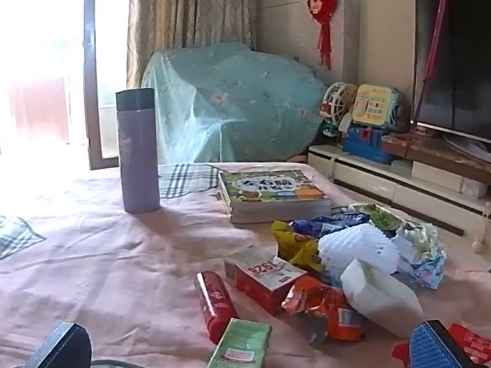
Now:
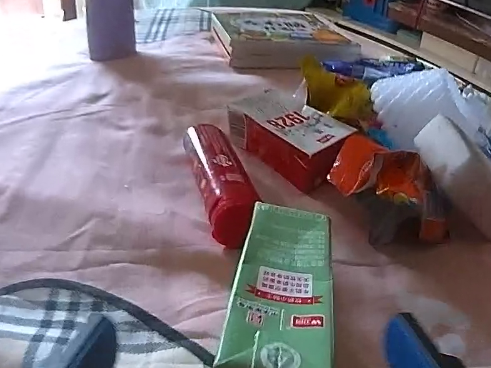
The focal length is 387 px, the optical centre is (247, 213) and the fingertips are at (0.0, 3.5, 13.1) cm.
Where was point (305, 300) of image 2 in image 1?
[248, 361]
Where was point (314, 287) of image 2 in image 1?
[253, 357]
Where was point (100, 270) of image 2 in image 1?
[141, 357]
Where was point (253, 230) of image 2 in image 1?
[227, 331]
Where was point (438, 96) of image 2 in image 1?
[358, 244]
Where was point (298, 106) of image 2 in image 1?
[271, 257]
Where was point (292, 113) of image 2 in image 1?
[266, 262]
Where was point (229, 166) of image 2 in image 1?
[221, 299]
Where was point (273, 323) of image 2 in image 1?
out of view
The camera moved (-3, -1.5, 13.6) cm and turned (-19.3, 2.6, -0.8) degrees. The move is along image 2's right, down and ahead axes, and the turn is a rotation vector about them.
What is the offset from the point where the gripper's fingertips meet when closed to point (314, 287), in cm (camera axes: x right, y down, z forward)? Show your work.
Match in image 1: (253, 357)
Lens distortion: small
With the camera's turn undone = (253, 357) rotated by (19.3, -2.6, 0.8) degrees = (234, 220)
Parallax in x = 234 - 314 = -80 px
Pixels from centre = 234 - 247 = -13 px
Depth = (focal length * move right - pixels from centre * move ahead) / parallax = (387 * (-3) - (-13) * 13.6) / (-80) = (-1161 - (-176.8)) / (-80) = -984.2 / (-80) = 12.3 cm
Right of the camera = (x - centre x) * depth / focal length = (314 - 247) * 12.3 / 387 = 2.1 cm
Down from the camera = (y - centre y) * depth / focal length = (287 - 213) * 12.3 / 387 = 2.4 cm
Offset = (right, down, depth) - fingertips = (2.1, 2.4, 12.3) - (0.0, 3.5, 13.1) = (2.1, -1.1, -0.8) cm
Between the fingers? maybe
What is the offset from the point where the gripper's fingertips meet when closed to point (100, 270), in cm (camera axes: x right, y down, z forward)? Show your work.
Match in image 1: (141, 357)
Lens distortion: too large to triangulate
Depth ≈ 18.2 cm
Right of the camera ≈ -7.3 cm
Down from the camera ≈ 2.8 cm
Offset = (right, down, depth) - fingertips = (-7.3, 2.8, 18.2) - (0.0, 3.5, 13.1) = (-7.3, -0.7, 5.1) cm
Between the fingers? no
